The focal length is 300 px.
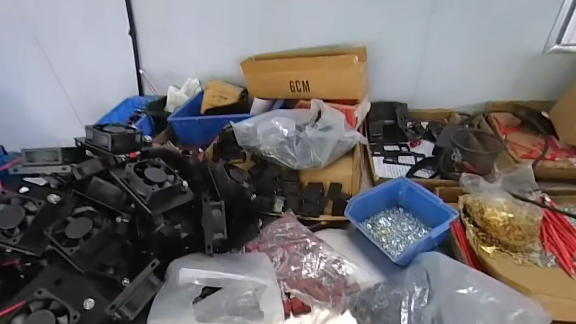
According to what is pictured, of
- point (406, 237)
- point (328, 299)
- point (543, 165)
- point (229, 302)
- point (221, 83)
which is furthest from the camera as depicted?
point (221, 83)

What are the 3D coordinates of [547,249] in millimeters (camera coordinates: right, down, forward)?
(396, 134, 456)

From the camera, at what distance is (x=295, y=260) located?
1.499 feet

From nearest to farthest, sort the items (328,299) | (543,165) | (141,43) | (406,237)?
(328,299) → (406,237) → (543,165) → (141,43)

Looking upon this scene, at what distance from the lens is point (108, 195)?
0.424m

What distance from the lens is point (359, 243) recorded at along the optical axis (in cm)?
51.4

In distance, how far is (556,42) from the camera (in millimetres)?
679

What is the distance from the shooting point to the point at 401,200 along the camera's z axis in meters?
0.566

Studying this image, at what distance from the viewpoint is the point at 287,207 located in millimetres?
559

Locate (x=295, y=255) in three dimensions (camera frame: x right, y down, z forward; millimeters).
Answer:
(12, 144, 461)

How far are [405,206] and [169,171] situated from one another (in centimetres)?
42.1

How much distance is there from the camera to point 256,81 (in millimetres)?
775

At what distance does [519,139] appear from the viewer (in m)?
0.715

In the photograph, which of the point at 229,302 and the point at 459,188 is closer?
the point at 229,302

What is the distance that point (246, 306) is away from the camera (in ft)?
1.211

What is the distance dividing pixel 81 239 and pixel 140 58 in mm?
706

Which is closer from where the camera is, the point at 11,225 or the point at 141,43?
the point at 11,225

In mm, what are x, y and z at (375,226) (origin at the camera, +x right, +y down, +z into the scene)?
(156, 114, 532)

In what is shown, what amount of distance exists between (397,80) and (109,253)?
0.765m

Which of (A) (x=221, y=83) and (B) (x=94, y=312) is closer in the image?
(B) (x=94, y=312)

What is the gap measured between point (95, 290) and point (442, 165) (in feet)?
2.101

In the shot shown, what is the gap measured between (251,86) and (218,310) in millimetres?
562

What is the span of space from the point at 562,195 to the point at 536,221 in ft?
0.435
